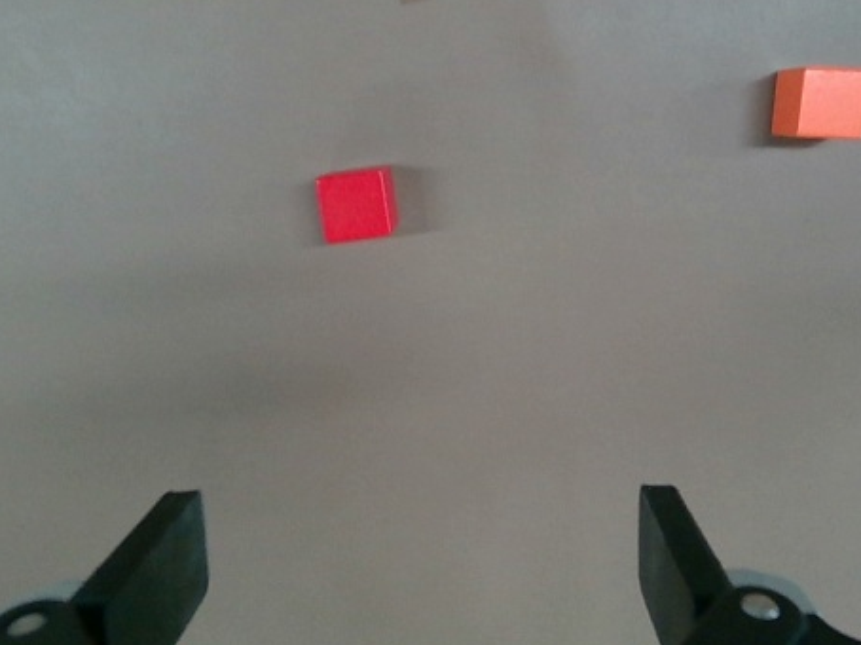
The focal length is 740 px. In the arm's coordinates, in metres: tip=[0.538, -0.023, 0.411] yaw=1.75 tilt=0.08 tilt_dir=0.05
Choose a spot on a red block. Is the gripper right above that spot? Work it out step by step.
Red block: at (357, 207)
Spot straight below the gripper: (465, 216)
Error right in the picture ≈ -0.077 m
Error up in the picture ≈ 0.014 m
Picture right, in the arm's axes = (cos(yaw), sin(yaw)) = (cos(1.75), sin(1.75)) = (-0.178, 0.984)
Picture up, in the arm's axes = (-sin(yaw), cos(yaw)) = (-0.984, -0.178)
Move = error right × picture right + error up × picture up = -0.077 × (-0.178, 0.984) + 0.014 × (-0.984, -0.178) = (0.000, -0.078) m
Goal = tip + move = (0.538, -0.023) + (0.000, -0.078) = (0.538, -0.101) m
Distance to move = √(0.000² + (-0.078)²) = 0.078 m
Lined up (within 0.02 m)? 0.078 ≥ 0.02, so no
